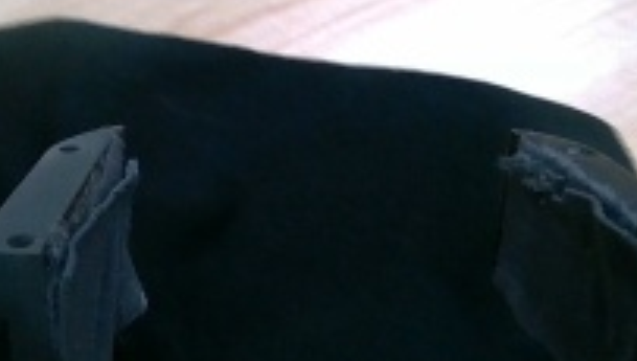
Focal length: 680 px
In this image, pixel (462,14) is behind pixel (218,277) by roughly 1.2 inches.
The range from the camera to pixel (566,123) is 6.3 inches.
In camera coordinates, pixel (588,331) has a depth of 3.3 inches.
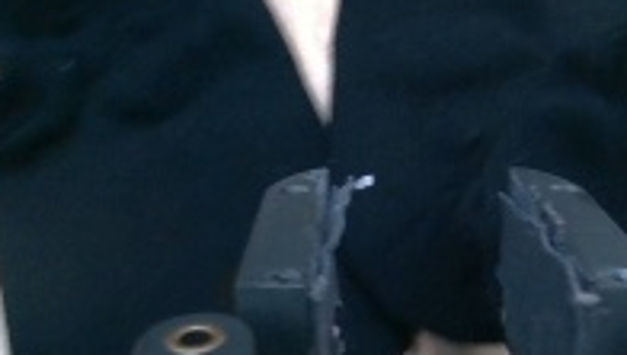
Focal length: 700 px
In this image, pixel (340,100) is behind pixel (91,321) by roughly 0.9 inches.
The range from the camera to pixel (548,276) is 3.2 inches.
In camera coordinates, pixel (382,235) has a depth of 5.2 inches.
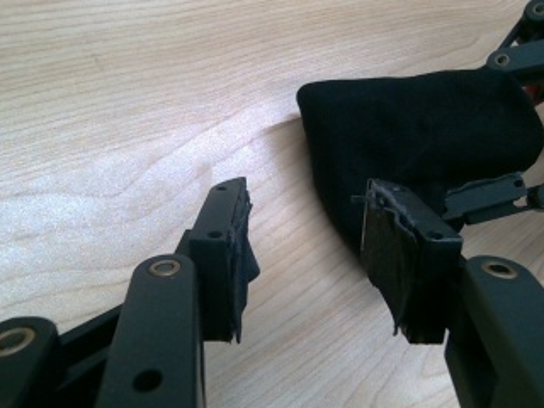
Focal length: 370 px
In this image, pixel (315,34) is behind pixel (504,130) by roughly 1.3 inches.
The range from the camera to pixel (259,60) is 6.4 inches.
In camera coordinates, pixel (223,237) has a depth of 3.0 inches.
